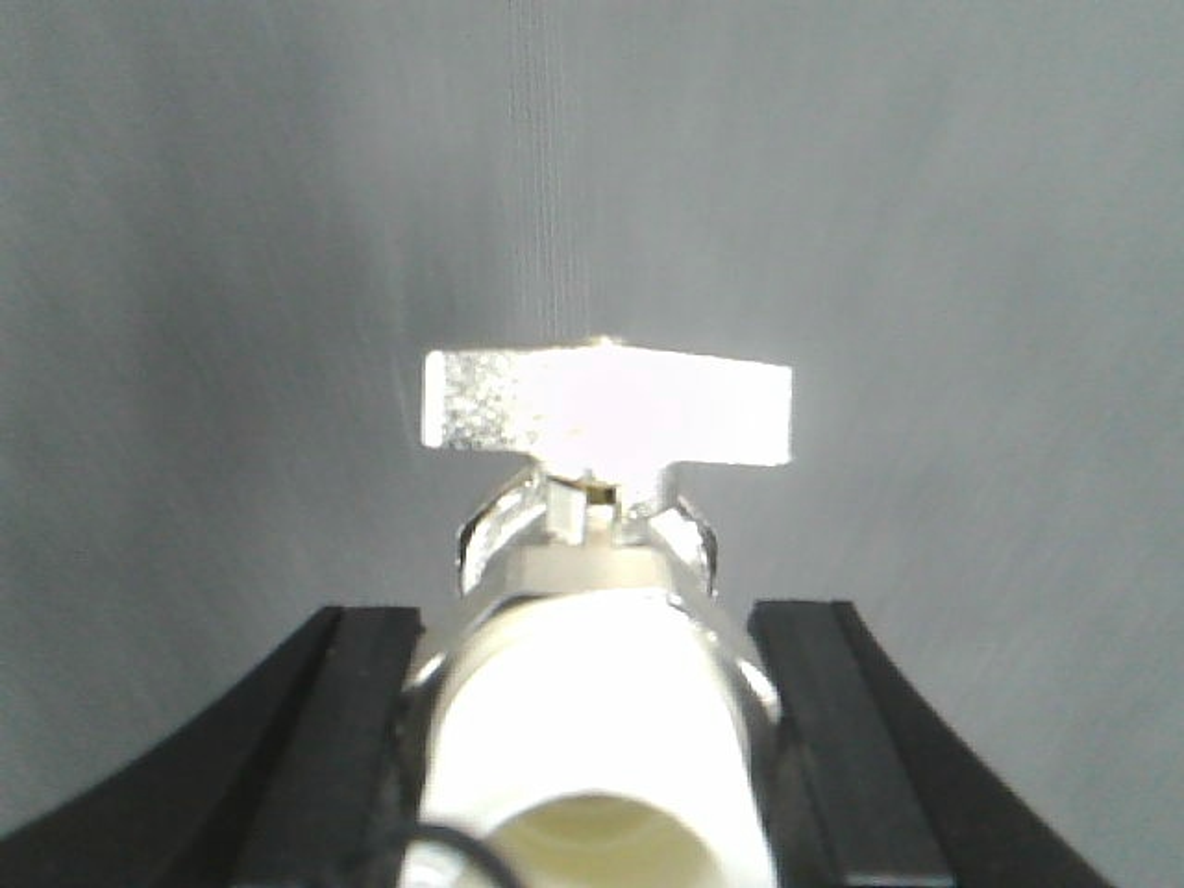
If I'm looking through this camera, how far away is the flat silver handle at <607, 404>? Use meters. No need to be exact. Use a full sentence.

The camera is separated from the flat silver handle at <607, 404> by 0.12 m.

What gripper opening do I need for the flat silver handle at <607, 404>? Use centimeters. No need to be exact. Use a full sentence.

From the image, the width of the flat silver handle at <607, 404> is estimated at 2 cm.

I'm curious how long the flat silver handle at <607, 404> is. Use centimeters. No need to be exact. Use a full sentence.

From one end to the other, the flat silver handle at <607, 404> is roughly 5 cm.

